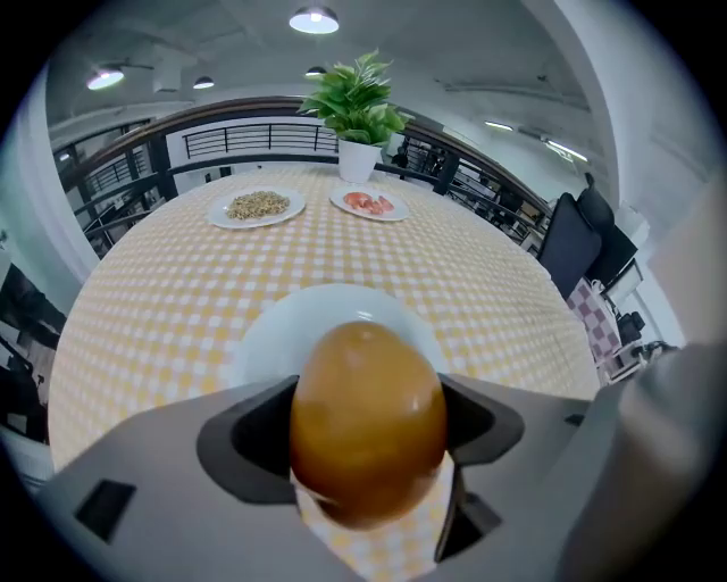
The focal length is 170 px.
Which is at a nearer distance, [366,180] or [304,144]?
[366,180]

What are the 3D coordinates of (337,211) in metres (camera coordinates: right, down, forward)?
(-0.046, -0.135, 0.268)

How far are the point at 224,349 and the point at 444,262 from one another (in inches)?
10.94

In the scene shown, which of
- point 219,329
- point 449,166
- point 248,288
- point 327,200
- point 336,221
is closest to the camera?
point 219,329

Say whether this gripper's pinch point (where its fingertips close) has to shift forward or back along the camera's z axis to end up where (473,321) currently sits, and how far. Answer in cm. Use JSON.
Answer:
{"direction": "forward", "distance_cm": 6.7}

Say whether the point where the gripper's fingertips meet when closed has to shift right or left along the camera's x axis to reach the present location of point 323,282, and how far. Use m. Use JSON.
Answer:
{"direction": "left", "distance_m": 0.050}

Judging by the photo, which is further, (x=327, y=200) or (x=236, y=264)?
(x=327, y=200)

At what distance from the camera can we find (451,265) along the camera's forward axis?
0.239 metres

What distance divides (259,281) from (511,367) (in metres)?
0.280

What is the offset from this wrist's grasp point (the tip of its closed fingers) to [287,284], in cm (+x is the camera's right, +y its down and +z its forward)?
(-8.2, -6.1, 4.5)

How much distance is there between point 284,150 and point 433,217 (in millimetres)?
6802

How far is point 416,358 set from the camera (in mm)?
85

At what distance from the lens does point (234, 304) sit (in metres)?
0.130

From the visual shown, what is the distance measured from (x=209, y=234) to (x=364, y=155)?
0.360 meters

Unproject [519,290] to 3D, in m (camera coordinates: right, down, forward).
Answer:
(0.283, -0.005, 0.252)

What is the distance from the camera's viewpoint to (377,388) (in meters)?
0.069

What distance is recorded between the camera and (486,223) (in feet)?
1.573

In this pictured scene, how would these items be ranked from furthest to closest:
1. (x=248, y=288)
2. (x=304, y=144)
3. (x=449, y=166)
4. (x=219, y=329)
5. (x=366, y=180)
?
(x=304, y=144), (x=449, y=166), (x=366, y=180), (x=248, y=288), (x=219, y=329)

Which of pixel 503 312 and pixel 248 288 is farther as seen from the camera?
pixel 503 312

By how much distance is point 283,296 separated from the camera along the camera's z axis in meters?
0.147

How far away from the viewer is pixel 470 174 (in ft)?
12.329

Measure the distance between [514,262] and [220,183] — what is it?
0.714 metres

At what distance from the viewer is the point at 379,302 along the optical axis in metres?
0.157

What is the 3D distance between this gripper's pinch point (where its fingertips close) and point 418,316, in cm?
7.5

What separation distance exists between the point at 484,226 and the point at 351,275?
0.489 metres

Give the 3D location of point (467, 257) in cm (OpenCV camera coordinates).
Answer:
(17.7, -6.2, 26.9)

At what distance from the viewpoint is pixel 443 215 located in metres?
0.387
